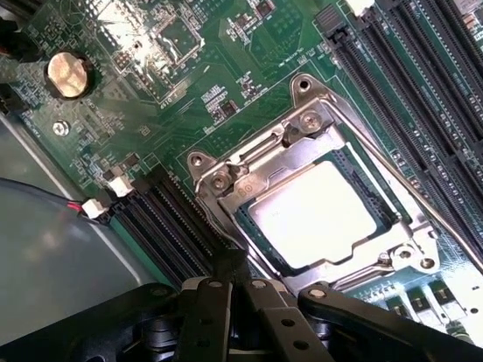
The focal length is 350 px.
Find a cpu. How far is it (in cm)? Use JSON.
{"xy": [317, 213], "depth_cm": 14.6}
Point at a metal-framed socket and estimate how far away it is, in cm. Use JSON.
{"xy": [217, 175], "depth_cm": 15.2}
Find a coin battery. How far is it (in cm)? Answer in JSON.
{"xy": [67, 73], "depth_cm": 15.5}
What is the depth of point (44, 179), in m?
0.171
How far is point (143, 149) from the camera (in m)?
0.164
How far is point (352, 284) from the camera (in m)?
0.156
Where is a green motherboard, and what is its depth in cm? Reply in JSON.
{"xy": [142, 113], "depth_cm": 15.8}
